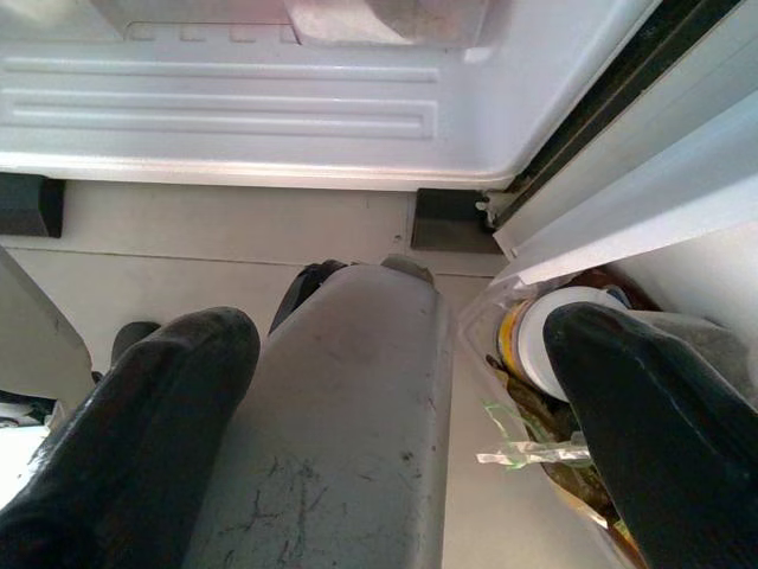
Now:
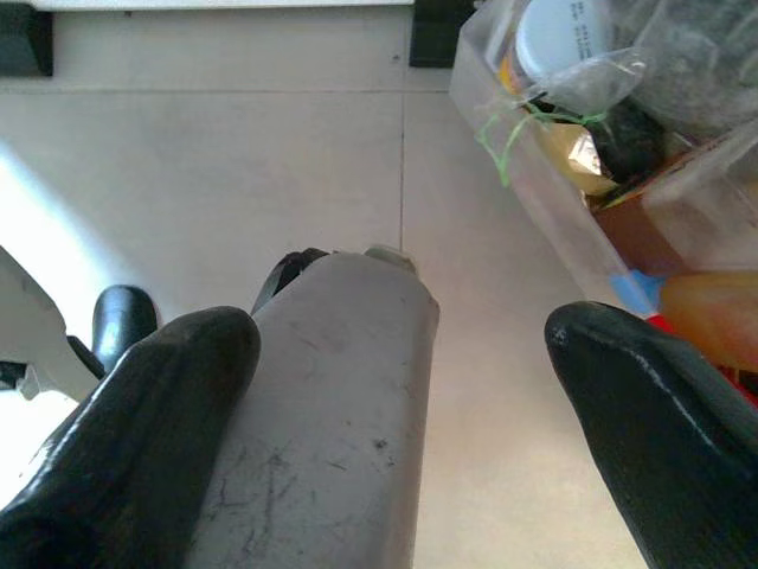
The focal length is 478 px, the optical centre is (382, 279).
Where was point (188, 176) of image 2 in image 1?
hidden
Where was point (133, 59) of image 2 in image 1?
[138, 226]
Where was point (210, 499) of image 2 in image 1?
on the gripper
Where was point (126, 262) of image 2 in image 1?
hidden
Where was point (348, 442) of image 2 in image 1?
moved
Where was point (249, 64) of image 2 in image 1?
[250, 238]
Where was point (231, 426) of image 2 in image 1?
on the gripper
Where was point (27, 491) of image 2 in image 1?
on the gripper
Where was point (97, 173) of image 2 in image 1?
[98, 337]
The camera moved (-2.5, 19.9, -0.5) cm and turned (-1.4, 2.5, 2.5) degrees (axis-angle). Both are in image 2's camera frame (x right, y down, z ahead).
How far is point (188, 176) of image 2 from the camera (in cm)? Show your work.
In image 1: hidden, so can't triangulate
Estimated depth ≈ 55.6 cm
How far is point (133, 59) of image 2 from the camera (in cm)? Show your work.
In image 1: (138, 226)
Lens distortion: small
Without the rotation = (138, 226) rotated by (1.4, -2.5, -2.5) degrees = (108, 224)
Disparity in y = 224 − 59 = 165 px
Pixels from centre = 224 − 279 = -55 px
Depth = (focal length × move down − pixels from centre × move ahead) / disparity = (478 × 19.9 − (-55) × (-0.5)) / 165 = (9512.2 − 27.5) / 165 = 9484.7 / 165 = 57.5 cm
